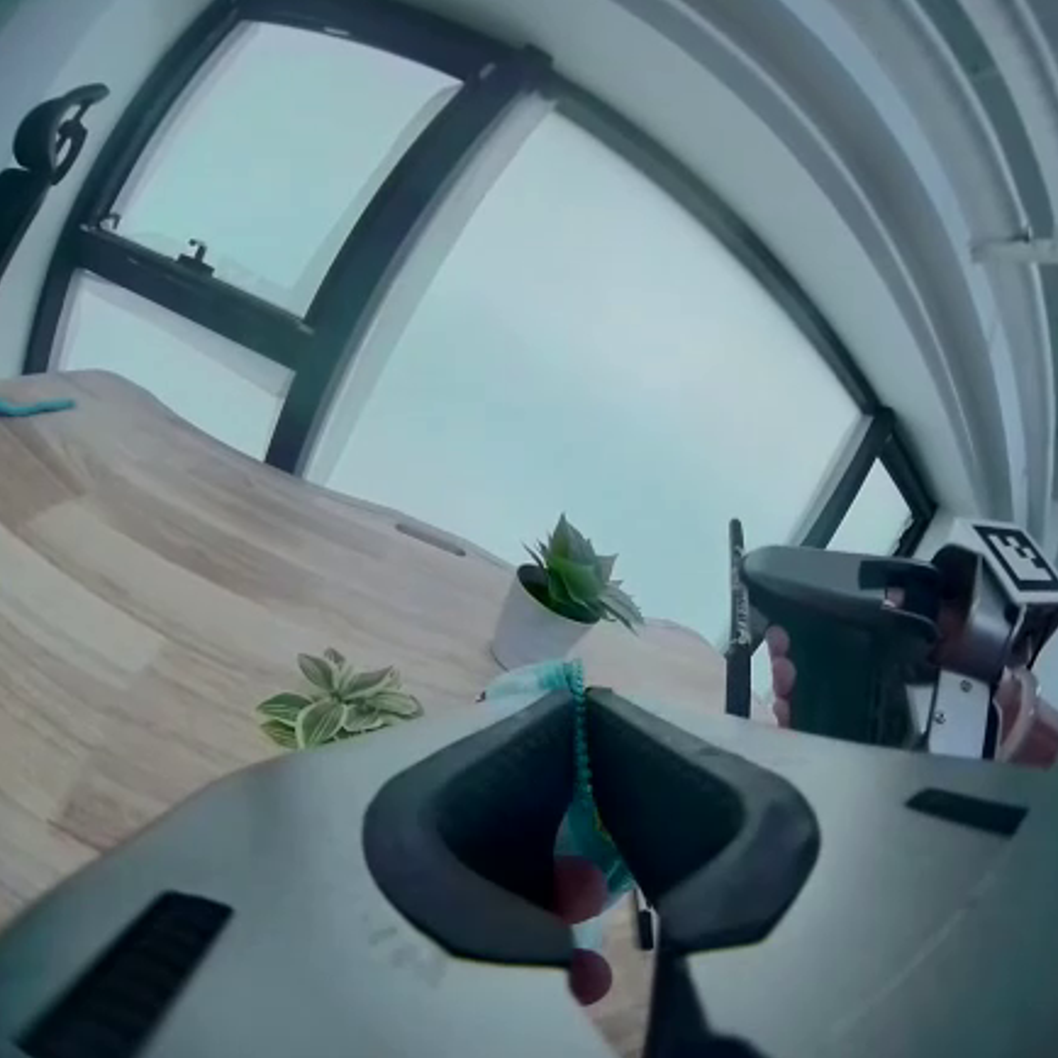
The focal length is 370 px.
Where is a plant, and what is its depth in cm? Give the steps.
Location: (571, 581)
Edge pixels: (539, 548), (636, 626)
Size in pixels = sqrt((636 - 539)^2 + (626 - 548)^2) = 124 px
Physical size ≈ 13.4 cm
Distance from the camera = focal length * physical size / size in pixels = 370 * 13.4 / 124 = 40.0 cm
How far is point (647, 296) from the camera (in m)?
0.888
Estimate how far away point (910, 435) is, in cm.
121.6
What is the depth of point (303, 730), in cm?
14.2
